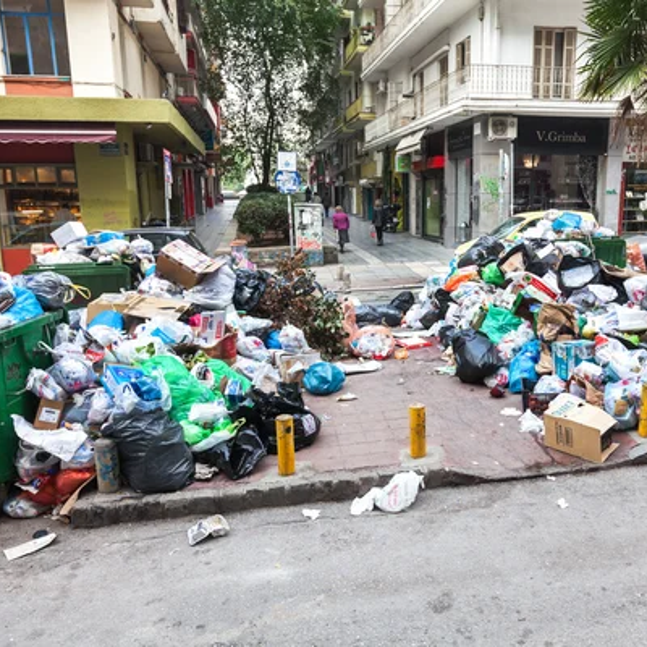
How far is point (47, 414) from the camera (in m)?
4.707
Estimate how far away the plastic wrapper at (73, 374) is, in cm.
487.5
